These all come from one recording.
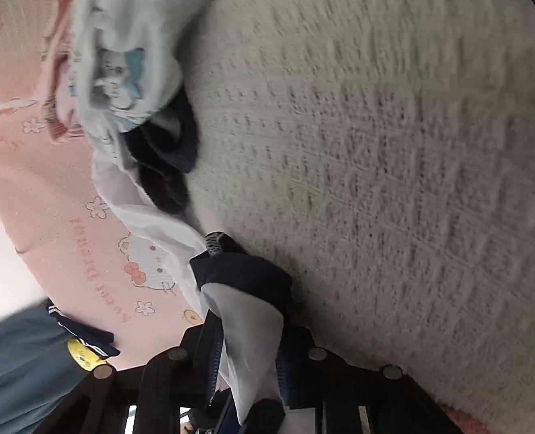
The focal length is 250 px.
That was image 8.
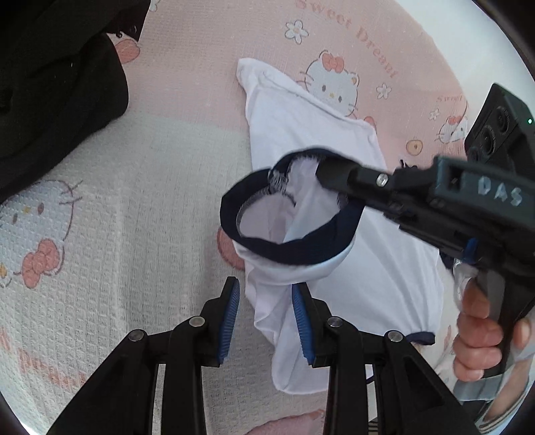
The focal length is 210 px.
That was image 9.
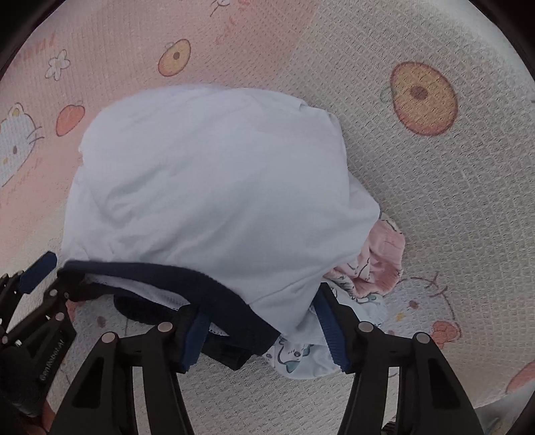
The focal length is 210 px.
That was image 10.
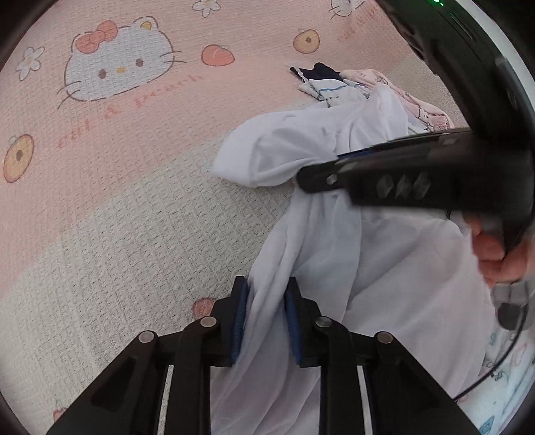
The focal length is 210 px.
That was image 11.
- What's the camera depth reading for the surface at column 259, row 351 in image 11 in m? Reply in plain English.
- Maybe 0.10 metres.
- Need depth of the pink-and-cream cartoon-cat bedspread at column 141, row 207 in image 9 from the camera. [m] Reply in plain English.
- 0.16 metres from the camera.
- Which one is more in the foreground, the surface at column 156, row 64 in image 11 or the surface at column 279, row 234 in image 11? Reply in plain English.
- That's the surface at column 279, row 234 in image 11.
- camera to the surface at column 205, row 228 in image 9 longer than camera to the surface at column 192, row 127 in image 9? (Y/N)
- N.
